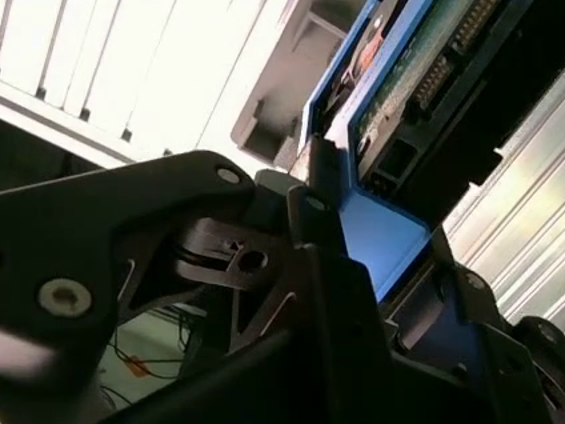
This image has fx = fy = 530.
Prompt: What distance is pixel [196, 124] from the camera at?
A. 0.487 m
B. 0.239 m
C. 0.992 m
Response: A

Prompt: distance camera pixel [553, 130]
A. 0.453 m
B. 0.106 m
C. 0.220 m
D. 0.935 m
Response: A

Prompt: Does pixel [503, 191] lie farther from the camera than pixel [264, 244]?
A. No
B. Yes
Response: B

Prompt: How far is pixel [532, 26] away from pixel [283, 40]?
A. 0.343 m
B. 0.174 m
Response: A

